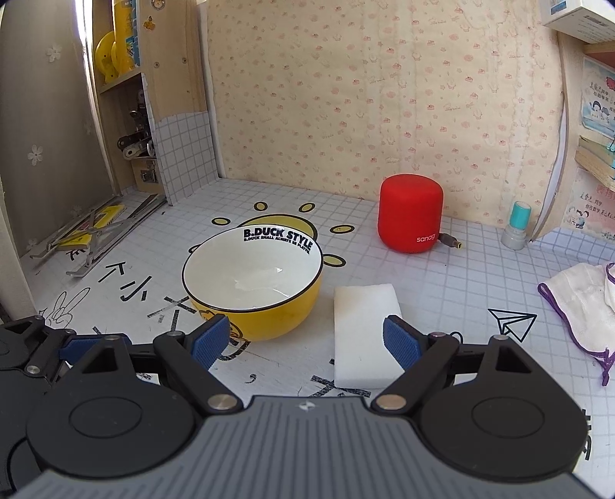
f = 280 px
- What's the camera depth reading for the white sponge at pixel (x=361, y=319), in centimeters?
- Approx. 23.4 cm
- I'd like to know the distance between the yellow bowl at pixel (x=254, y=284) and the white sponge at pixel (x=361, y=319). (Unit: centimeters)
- Approx. 10.5 cm
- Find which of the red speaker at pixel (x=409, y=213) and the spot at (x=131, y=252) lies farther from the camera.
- The spot at (x=131, y=252)
